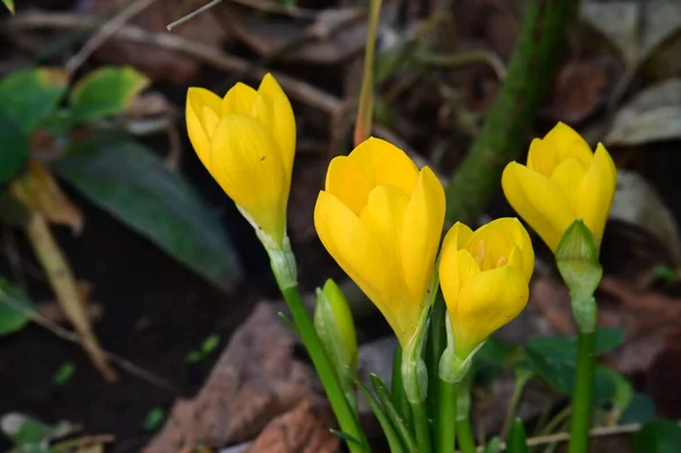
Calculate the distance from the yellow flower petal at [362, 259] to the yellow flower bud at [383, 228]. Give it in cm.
0.8cm
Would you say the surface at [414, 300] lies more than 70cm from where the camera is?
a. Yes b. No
b
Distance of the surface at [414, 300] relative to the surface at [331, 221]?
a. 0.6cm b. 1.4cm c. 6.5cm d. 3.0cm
d
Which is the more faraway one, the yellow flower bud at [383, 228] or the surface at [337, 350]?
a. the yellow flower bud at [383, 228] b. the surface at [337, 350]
b
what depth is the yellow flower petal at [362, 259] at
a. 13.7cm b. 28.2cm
b
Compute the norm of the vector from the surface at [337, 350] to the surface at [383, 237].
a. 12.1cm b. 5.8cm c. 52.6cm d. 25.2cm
b
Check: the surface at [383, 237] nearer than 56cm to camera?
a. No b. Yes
b
